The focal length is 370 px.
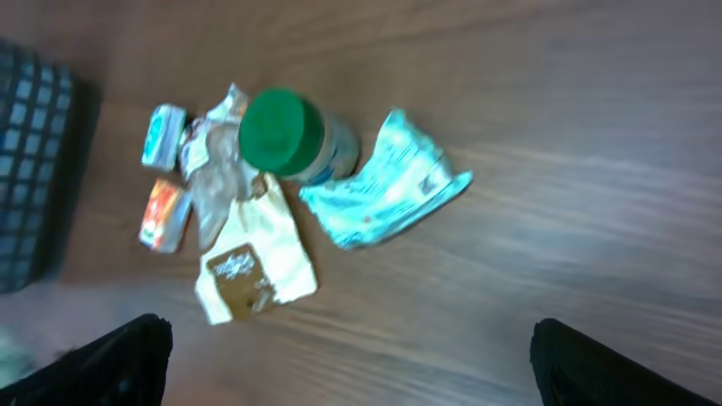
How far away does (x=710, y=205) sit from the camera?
8.44 inches

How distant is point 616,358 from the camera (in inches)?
2.75

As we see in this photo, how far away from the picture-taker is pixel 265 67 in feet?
1.347

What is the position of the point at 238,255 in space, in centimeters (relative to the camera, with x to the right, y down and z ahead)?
(-11.5, 5.2, 35.3)

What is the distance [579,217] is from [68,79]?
66.6 cm

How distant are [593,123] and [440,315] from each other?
175 millimetres

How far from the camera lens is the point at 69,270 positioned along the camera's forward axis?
56.0cm

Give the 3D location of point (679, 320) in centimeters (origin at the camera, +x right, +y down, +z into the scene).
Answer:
(19.0, 7.1, 21.4)

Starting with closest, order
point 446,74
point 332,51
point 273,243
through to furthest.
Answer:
point 446,74 → point 273,243 → point 332,51

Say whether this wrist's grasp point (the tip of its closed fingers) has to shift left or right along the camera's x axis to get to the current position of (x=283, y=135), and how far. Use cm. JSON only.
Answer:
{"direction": "left", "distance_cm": 5.5}

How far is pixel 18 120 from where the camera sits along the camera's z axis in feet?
1.593

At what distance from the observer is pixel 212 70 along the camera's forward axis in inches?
17.95

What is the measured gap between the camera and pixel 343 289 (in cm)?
32.5

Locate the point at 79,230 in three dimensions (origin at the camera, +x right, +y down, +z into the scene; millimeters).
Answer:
(-431, 45, 561)

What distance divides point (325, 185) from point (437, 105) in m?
0.115

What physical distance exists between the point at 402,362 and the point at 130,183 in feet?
1.455

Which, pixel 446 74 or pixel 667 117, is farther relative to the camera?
pixel 446 74

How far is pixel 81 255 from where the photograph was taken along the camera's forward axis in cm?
54.8

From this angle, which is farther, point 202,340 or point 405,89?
point 202,340

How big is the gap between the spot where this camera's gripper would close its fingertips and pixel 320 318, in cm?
25.1

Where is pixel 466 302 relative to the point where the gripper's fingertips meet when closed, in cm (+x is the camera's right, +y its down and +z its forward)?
(8.2, 4.1, 17.9)

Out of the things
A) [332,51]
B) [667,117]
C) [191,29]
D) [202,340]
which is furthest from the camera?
[191,29]

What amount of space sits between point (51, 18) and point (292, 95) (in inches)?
30.88

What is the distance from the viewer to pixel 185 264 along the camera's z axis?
431 millimetres

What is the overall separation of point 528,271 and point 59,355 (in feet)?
2.165

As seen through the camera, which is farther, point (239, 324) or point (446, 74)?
point (239, 324)

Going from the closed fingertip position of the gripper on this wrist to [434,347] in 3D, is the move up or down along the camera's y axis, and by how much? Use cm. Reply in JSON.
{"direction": "down", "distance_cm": 7.8}
